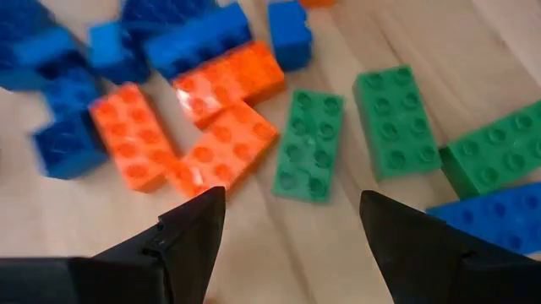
### Would it be false to say the green block at (310, 138) is to the left of the orange block at (138, 143) from the camera's view?
Yes.

### If the blue block at (290, 32) is handed over to where the orange block at (138, 143) sits, which way does it travel in the image, right or left?
Left.

